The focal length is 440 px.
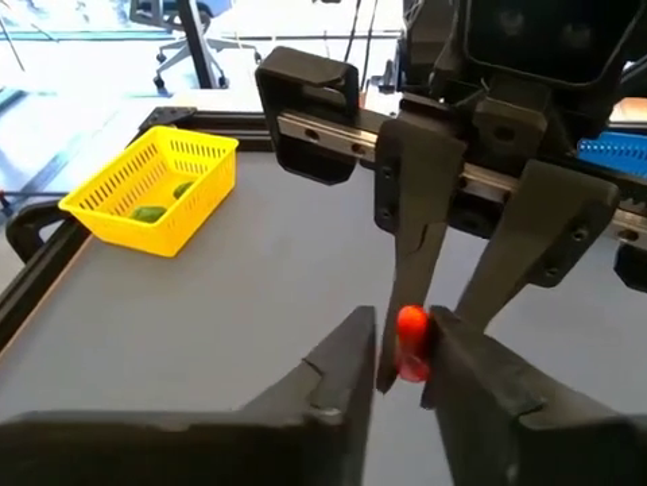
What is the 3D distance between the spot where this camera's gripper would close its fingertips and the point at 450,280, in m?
0.306

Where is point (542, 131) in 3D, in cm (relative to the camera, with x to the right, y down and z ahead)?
(6.7, -3.4, 12.7)

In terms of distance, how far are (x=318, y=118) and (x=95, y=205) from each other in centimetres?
37.5

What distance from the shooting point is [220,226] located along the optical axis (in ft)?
1.560

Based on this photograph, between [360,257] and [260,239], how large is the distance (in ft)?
0.345

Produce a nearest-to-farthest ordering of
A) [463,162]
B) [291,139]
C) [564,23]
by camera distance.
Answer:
1. [564,23]
2. [463,162]
3. [291,139]

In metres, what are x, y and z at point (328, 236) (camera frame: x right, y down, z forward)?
(0.006, -0.006, 0.451)

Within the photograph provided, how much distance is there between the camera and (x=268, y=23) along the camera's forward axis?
264.9 centimetres

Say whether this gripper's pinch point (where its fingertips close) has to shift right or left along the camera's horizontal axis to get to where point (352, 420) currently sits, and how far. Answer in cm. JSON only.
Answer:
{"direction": "left", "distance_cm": 1.7}

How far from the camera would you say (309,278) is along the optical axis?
41.2cm

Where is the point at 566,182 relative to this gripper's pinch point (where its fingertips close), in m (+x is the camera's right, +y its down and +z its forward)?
(0.051, -0.038, 0.014)

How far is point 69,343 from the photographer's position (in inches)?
15.13

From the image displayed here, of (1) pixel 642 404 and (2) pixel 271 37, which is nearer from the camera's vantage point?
(1) pixel 642 404

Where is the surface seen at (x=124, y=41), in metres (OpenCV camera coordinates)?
(-1.361, -1.390, 3.145)

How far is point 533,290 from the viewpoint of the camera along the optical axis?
1.244 ft

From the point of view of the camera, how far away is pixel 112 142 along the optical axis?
2.242 m

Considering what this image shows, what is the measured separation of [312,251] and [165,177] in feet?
0.723

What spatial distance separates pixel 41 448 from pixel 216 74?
258.4 cm

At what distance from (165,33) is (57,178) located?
147.9cm

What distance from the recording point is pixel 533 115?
0.128 meters

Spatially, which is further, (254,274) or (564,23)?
(254,274)

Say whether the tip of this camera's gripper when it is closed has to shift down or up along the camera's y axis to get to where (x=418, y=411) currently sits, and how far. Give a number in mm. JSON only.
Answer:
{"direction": "down", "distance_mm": 103}

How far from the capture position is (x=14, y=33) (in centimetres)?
316.5

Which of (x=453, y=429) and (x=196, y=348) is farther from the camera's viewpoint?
(x=196, y=348)

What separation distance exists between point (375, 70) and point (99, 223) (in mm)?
494

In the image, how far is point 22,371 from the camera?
368 mm

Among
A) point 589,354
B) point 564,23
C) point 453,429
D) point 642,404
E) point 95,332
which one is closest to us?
point 453,429
